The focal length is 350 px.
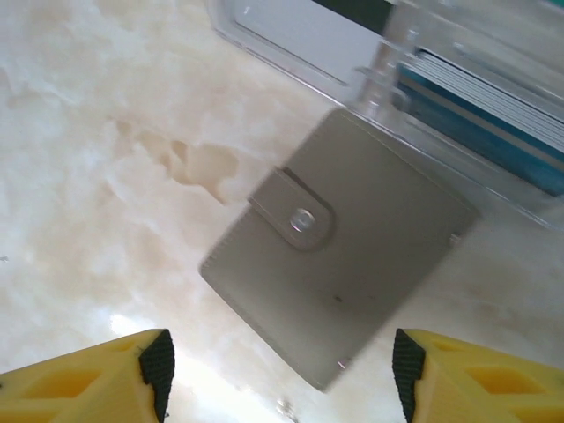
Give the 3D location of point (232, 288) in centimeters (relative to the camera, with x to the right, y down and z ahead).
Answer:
(-2.5, 3.6, 17.2)

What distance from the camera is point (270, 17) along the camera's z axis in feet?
0.521

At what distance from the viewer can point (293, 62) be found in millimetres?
173

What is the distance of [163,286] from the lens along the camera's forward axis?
0.179 meters

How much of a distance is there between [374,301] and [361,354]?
0.083 ft

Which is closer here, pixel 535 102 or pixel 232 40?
pixel 535 102

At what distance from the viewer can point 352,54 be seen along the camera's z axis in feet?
0.485

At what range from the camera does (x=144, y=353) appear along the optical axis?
7.6cm

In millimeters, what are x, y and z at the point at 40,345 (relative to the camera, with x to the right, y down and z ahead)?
(-132, 71, 187)

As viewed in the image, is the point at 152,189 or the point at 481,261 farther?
the point at 152,189

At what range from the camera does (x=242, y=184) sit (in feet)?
0.584

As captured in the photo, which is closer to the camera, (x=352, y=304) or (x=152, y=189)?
(x=352, y=304)

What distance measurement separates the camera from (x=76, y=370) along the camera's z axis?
7.0 centimetres

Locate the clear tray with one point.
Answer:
(379, 66)

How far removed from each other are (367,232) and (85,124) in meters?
0.167

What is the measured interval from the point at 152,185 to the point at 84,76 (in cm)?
8.1

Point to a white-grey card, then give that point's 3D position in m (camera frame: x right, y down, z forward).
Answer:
(300, 40), at (0.008, -0.081, 0.159)

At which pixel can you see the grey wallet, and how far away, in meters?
(352,238), 0.167 meters

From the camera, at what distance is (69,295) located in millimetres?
188

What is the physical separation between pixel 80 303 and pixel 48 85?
0.424 feet

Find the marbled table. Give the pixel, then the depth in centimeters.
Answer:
[88,176], 19.3 centimeters
